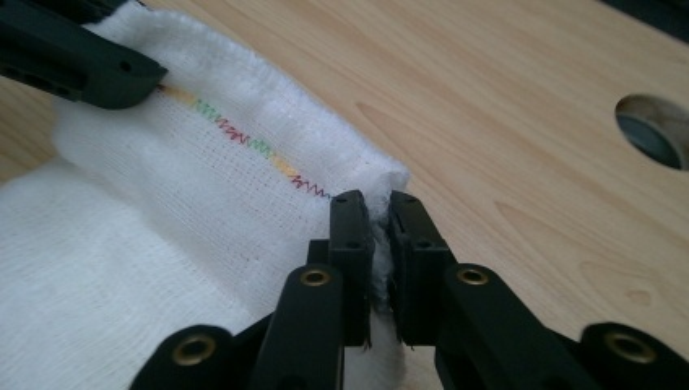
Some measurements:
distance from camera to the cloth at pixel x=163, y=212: 10 cm
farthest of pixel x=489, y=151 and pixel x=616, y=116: pixel x=616, y=116
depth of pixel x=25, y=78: 9 cm
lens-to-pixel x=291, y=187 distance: 10 cm
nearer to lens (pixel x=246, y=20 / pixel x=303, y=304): pixel x=303, y=304
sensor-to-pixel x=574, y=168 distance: 16 cm
